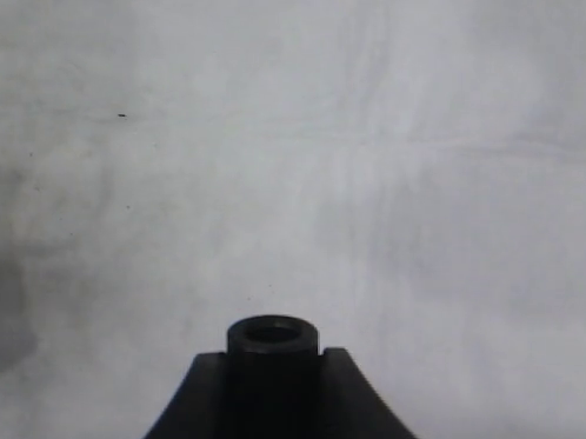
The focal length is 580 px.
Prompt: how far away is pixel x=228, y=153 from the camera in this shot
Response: 274 mm

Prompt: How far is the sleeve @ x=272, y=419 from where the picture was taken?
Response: 104 mm

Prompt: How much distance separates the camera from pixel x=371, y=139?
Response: 262 mm

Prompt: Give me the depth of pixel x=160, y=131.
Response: 281 mm

